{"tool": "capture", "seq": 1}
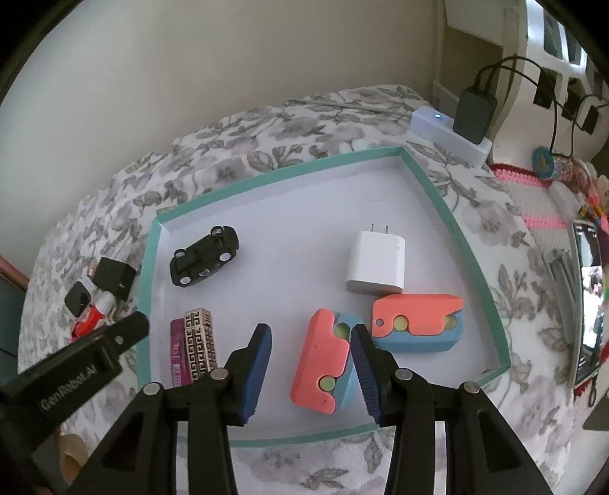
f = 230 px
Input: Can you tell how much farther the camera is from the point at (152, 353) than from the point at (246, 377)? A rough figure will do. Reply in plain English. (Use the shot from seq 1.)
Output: Taking the point at (246, 377) as the reference, the point at (152, 353) is farther away by 0.10 metres.
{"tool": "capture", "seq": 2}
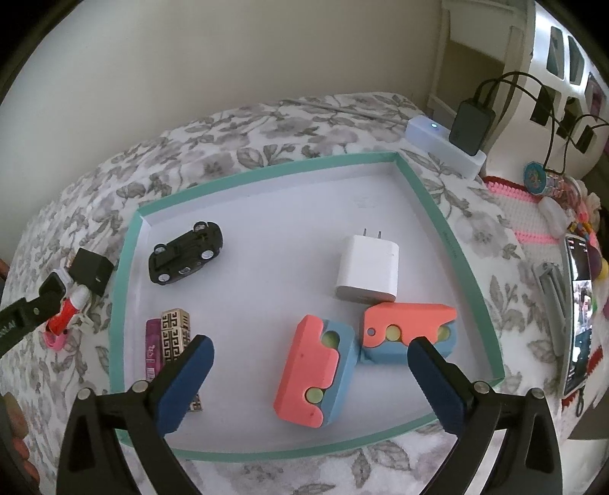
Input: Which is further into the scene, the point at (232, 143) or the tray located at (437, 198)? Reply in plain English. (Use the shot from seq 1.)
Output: Of the point at (232, 143) and the tray located at (437, 198), the camera is farther from the point at (232, 143).
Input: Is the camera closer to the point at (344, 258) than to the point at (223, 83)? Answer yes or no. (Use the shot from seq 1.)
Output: yes
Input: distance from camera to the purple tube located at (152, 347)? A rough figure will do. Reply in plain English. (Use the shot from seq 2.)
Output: The distance from the camera to the purple tube located at (152, 347) is 0.15 metres.
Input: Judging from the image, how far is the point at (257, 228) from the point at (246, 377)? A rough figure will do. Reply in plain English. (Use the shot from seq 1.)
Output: From the point at (257, 228) to the point at (246, 377) it is 0.17 metres.
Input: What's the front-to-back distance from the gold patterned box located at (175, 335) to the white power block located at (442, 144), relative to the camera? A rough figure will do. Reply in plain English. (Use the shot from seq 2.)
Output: The white power block located at (442, 144) is farther from the camera than the gold patterned box located at (175, 335) by 0.08 metres.
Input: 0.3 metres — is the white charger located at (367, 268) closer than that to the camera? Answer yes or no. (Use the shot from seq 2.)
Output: yes
